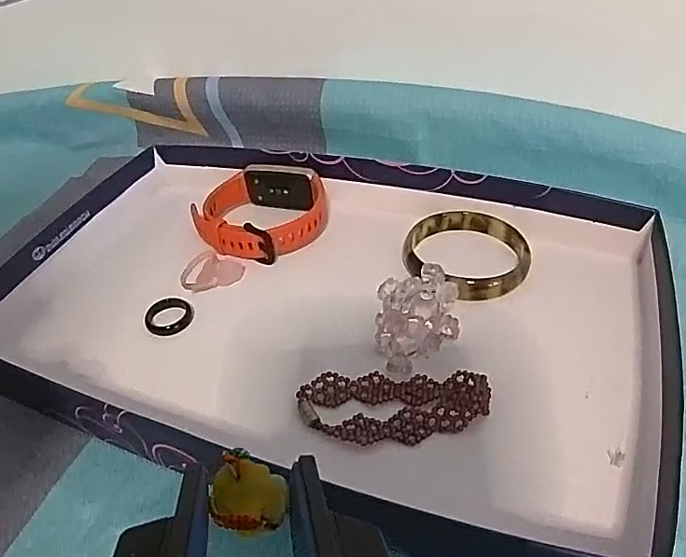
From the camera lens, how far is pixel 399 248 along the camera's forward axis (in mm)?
286

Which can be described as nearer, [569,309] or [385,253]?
[569,309]

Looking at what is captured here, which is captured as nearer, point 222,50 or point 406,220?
point 406,220

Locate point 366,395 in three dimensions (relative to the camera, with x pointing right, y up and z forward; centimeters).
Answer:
(0.9, -4.3, 21.1)

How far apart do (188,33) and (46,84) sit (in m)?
0.184

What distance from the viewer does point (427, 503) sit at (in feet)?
0.575

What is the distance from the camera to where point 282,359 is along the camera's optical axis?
230 millimetres

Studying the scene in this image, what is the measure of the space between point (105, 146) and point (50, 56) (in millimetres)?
114

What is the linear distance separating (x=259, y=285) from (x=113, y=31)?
0.294 metres

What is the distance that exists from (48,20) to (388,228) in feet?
1.219

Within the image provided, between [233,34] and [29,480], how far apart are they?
327 mm

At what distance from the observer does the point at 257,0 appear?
0.362 metres

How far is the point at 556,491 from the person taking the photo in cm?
17.5

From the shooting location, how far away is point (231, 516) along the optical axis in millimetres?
114

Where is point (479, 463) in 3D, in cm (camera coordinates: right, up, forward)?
(4.9, -6.2, 18.6)

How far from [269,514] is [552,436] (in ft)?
0.396

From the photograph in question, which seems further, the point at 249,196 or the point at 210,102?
the point at 210,102

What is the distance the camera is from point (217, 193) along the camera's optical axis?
310 mm

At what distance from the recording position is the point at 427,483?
18.1 centimetres

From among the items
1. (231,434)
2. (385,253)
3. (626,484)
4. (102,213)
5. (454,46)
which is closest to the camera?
(626,484)

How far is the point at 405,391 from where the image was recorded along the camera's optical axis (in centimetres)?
21.1

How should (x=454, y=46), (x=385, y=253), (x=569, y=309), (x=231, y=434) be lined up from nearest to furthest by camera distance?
(x=231, y=434) → (x=569, y=309) → (x=385, y=253) → (x=454, y=46)

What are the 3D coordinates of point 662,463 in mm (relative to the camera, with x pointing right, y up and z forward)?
(106, -55, 157)
